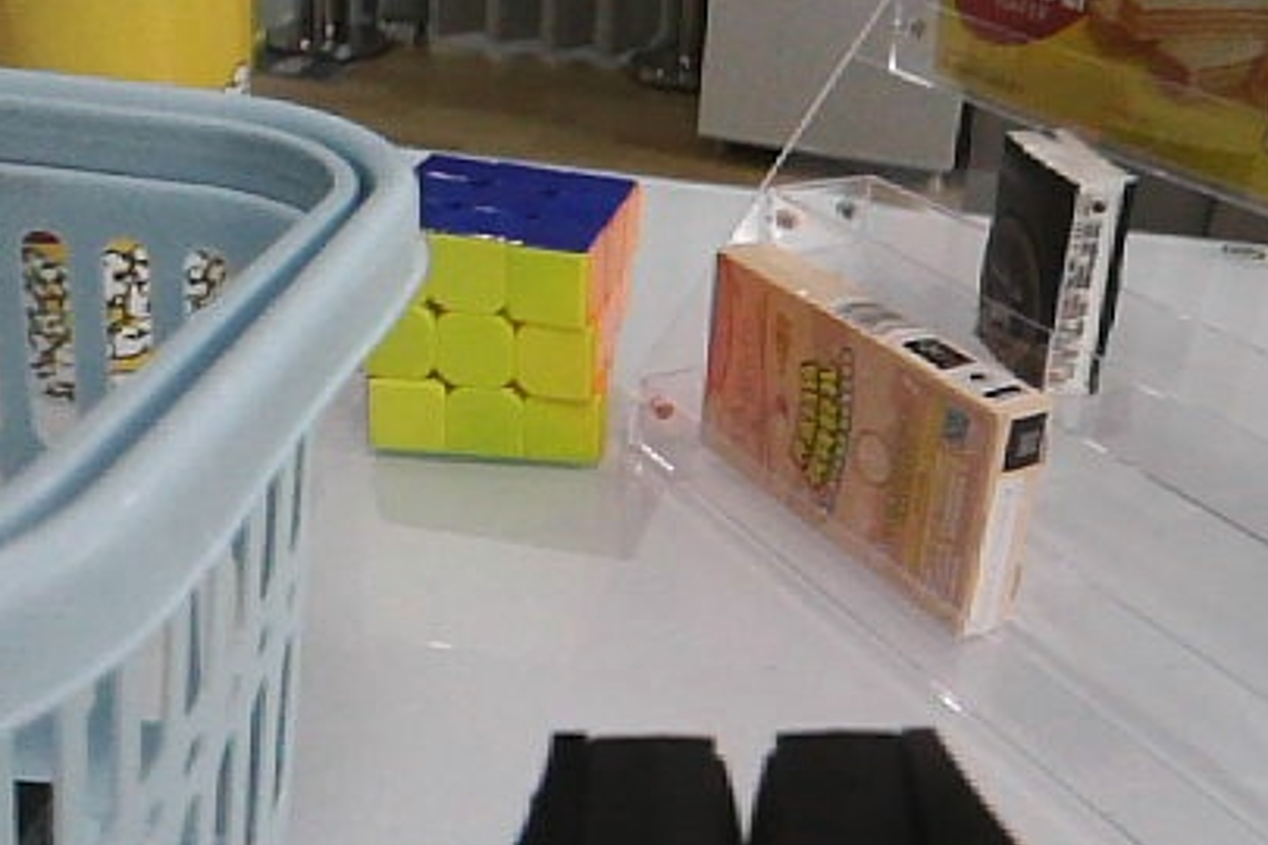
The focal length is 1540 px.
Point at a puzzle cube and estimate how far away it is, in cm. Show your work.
Location: (493, 367)
Edge pixels: (476, 455), (524, 165)
Size in the image = √((524 - 476)² + (455 - 165)²) = 294 px
Physical size ≈ 11.9 cm
Distance = focal length · physical size / size in the image = 1540 · 11.9 / 294 = 62.3 cm
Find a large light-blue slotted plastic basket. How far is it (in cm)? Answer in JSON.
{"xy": [48, 320], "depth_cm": 36.1}
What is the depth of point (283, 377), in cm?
23.7
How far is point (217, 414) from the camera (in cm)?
21.6
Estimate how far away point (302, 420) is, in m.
0.247
